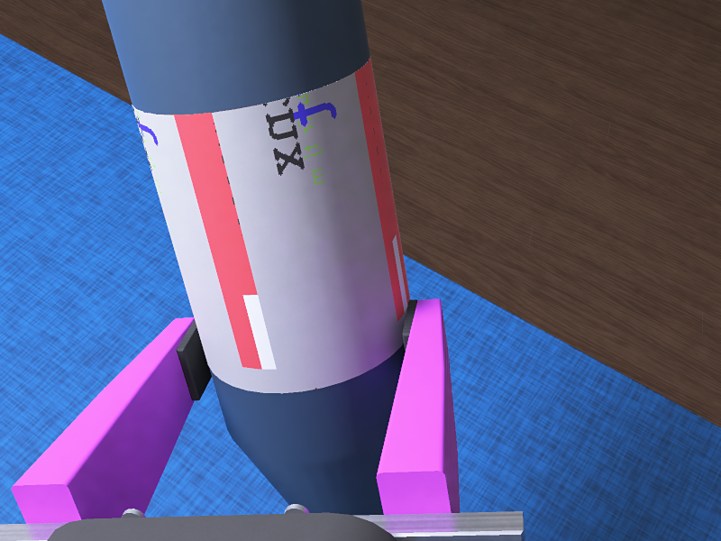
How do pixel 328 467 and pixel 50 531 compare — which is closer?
pixel 50 531

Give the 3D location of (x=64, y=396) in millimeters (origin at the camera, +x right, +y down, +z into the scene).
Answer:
(-154, 66, 453)

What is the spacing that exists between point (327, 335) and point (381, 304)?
1.7 centimetres

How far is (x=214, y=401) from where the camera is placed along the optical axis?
45.2 centimetres

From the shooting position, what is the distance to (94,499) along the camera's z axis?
0.620 ft

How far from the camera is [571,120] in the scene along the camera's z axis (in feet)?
5.637

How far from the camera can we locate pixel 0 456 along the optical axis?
1.419ft

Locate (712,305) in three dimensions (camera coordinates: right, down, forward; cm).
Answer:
(59.0, 5.8, 145.6)

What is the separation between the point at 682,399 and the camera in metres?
1.349

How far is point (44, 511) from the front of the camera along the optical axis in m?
0.184

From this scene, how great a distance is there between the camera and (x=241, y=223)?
0.663 feet

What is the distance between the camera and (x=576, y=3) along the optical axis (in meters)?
1.942

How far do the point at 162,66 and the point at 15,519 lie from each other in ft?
0.993

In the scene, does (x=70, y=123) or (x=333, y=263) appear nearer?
(x=333, y=263)

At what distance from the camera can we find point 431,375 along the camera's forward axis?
197 mm

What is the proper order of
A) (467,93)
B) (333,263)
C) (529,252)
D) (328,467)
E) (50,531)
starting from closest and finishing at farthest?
(50,531) < (333,263) < (328,467) < (529,252) < (467,93)

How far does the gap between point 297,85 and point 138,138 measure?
399 mm

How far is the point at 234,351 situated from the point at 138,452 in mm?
34

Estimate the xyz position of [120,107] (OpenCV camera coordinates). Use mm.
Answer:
(-161, -109, 583)

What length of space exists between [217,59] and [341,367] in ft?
0.271

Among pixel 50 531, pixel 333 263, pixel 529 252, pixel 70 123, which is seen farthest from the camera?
pixel 529 252

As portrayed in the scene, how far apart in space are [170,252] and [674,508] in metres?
0.305

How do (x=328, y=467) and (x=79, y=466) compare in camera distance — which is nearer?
(x=79, y=466)
